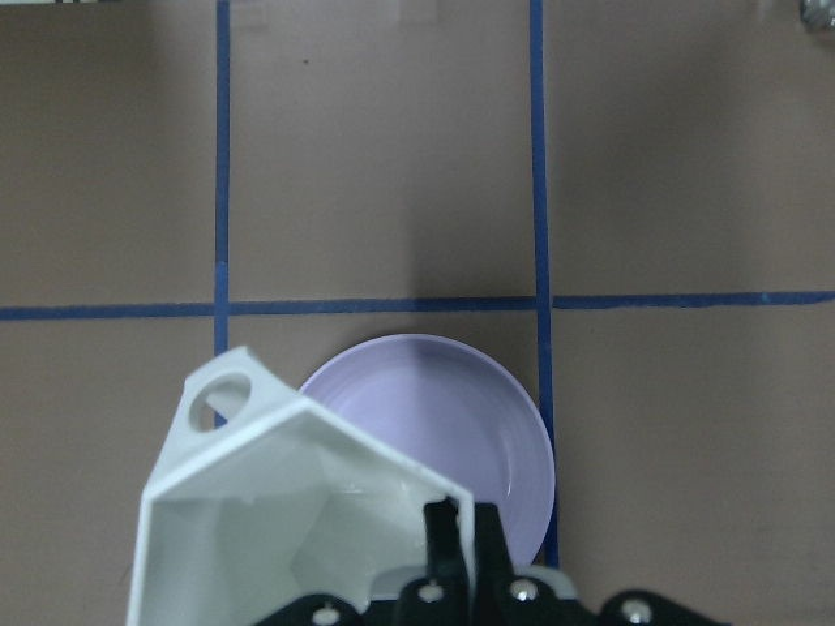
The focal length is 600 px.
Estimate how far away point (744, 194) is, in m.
0.458
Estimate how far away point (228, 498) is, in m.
0.167
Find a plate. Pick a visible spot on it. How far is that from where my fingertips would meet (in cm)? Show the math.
Where the fingertips would meet: at (467, 531), depth: about 16.0 cm
Plate: at (427, 394), depth: about 44.0 cm
Forward = object depth - fingertip depth = 44.0 - 16.0 = 28.0 cm
Right of the fingertips: about -0.9 cm
Down from the fingertips: about 0.2 cm
Straight-line distance = sqrt(forward^2 + right^2 + down^2) = sqrt(28.0^2 + (-0.9)^2 + 0.2^2) = 28.0 cm
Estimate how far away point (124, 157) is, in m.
0.451
